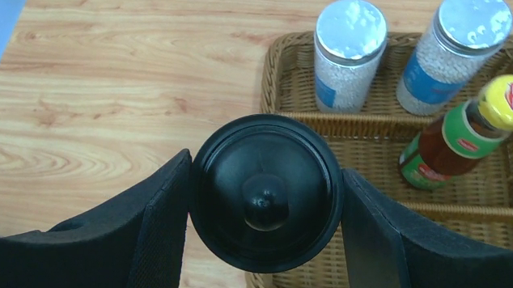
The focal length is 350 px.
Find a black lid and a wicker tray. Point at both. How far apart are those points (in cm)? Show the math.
Black lid: pixel (267, 187), depth ≈ 11.2 cm
Wicker tray: pixel (503, 217), depth ≈ 32.6 cm
Offset in the image plane ≈ 22.6 cm
Depth offset = 32.6 - 11.2 = 21.4 cm
Distance = sqrt(offset in the image plane^2 + depth offset^2) = sqrt(22.6^2 + 21.4^2) = 31.1 cm
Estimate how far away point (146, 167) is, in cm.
42.5
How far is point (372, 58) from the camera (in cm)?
28.1
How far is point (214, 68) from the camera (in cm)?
46.4
